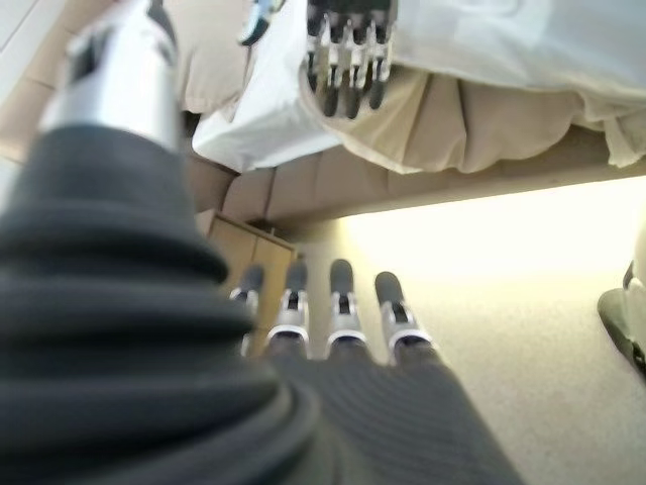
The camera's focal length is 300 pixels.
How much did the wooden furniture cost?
Can't tell from the photo

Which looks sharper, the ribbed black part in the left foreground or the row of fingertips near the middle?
The fingertips near the middle look sharper, while the ribbed black part is blurred.

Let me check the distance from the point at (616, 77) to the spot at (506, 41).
11.5 centimetres

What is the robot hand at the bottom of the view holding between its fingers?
It doesn't appear to be holding anything, as its fingers are extended over the floor.

